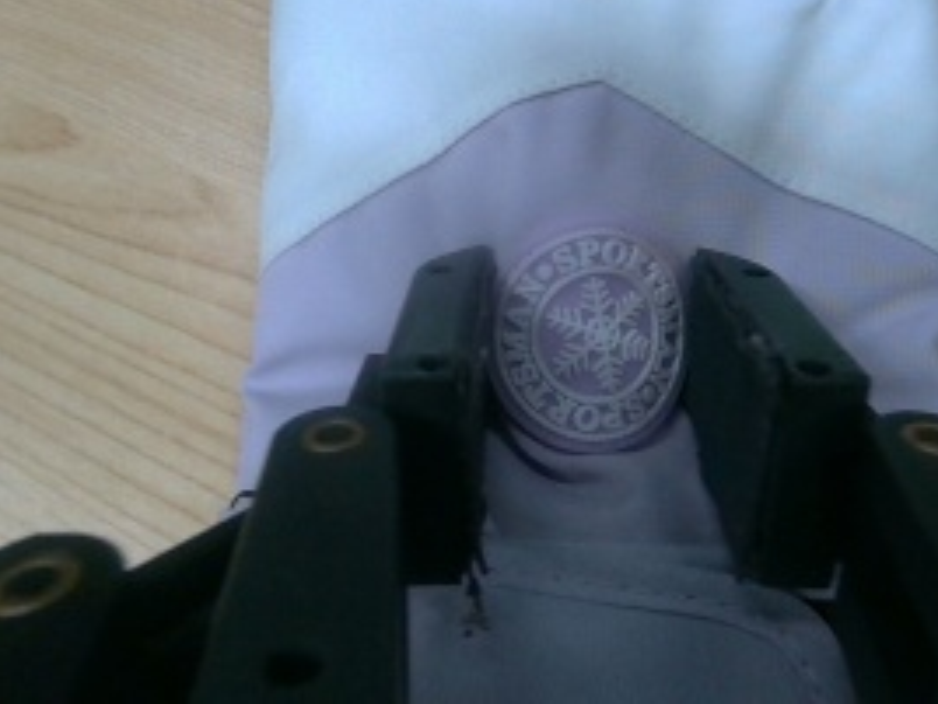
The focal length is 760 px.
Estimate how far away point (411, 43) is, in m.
0.105
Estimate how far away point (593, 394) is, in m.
0.095
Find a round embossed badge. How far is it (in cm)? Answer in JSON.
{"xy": [589, 327], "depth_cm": 9.7}
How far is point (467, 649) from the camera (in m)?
0.084
